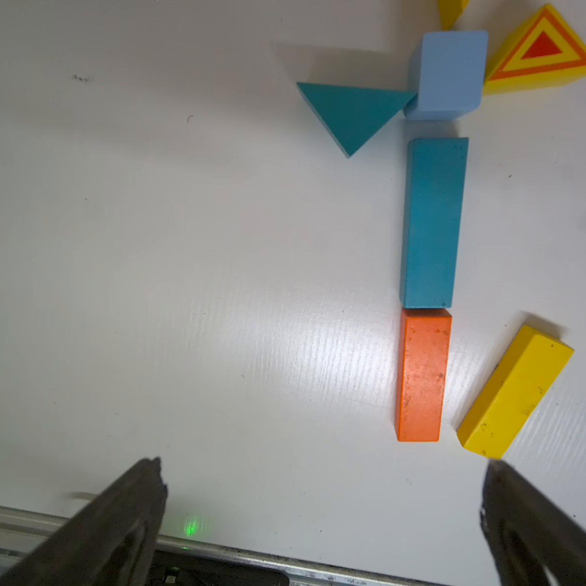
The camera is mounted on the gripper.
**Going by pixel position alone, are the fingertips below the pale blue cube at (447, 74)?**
yes

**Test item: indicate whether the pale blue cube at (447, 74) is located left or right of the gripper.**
right

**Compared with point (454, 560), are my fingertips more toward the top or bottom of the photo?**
top

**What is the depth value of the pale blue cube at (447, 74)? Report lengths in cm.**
15.1

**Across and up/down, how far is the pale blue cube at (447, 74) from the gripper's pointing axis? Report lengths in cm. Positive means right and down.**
[5.7, -10.4]

